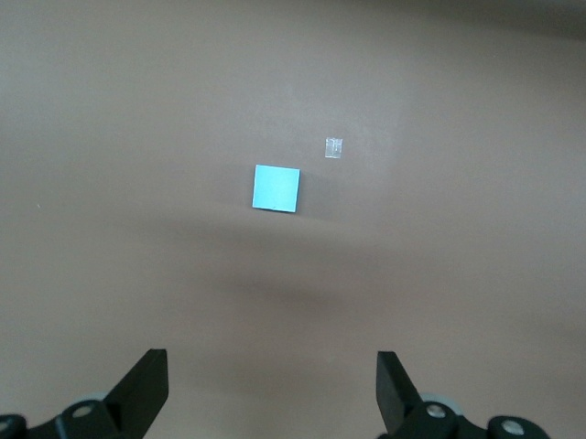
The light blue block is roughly 6.6 cm across.
